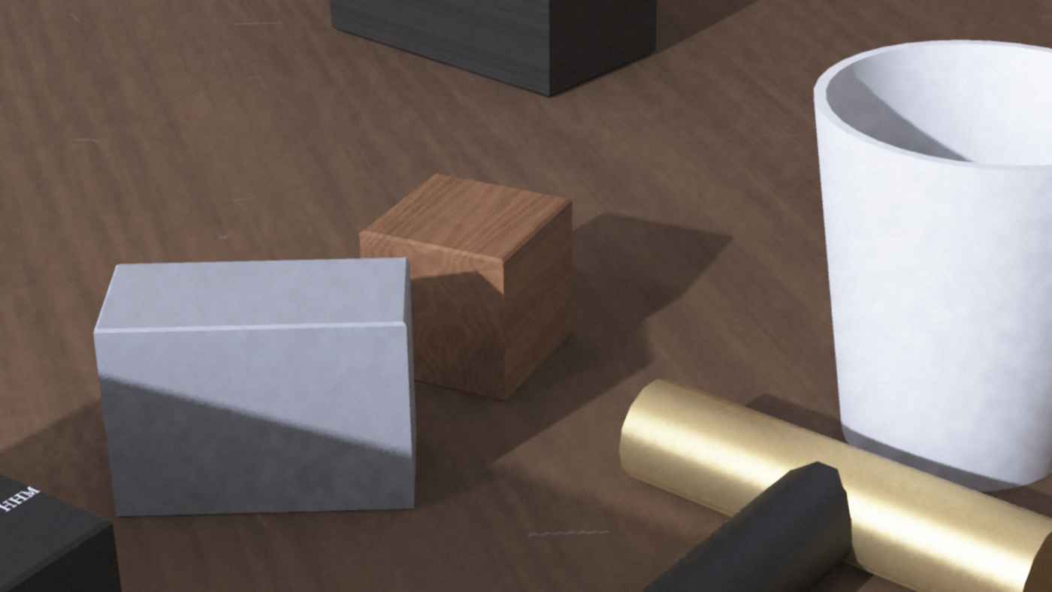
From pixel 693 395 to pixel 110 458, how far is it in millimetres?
147

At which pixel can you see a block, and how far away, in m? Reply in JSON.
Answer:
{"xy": [480, 280], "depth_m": 0.533}

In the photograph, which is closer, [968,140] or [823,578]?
[823,578]

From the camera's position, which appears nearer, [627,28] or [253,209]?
[253,209]

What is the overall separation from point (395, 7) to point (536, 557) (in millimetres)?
359

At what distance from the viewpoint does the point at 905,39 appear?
31.67 inches

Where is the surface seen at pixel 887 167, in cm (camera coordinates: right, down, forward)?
(8.5, -3.0, 46.4)

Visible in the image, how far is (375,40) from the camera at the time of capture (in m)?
0.805

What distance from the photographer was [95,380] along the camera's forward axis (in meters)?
0.562

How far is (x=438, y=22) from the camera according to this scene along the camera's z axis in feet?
2.542

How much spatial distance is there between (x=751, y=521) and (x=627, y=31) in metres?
0.357

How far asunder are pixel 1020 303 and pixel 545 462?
130 millimetres

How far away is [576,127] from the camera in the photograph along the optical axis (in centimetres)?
72.5

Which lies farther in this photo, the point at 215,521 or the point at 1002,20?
the point at 1002,20

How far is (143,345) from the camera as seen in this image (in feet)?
1.562

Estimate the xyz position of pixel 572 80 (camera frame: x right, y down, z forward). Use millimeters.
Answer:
(18, -83, 756)

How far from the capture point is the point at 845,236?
48.9cm

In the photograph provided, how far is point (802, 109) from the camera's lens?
738mm
